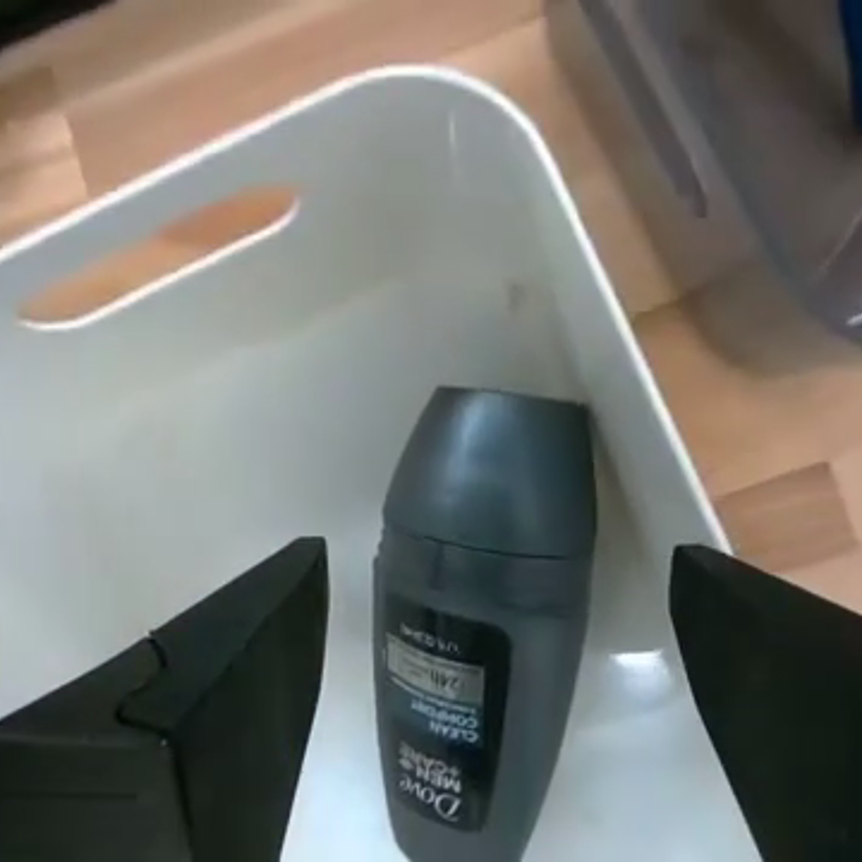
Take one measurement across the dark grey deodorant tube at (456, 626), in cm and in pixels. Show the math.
True size ~ 4.0 cm
Edge pixels: (375, 619), (582, 637)
Size in the image = sqrt((582 - 375)**2 + (637 - 619)**2) = 208 px
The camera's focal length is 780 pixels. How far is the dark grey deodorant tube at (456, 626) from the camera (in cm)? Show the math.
Distance = focal length * true size / size in the image = 780 * 4.0 / 208 = 15.0 cm
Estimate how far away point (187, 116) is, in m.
0.207
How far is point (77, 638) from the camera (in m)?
0.179
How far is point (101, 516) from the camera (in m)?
0.202
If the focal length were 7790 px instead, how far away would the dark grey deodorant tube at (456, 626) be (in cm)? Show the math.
Distance = focal length * true size / size in the image = 7790 * 4.0 / 208 = 149.8 cm
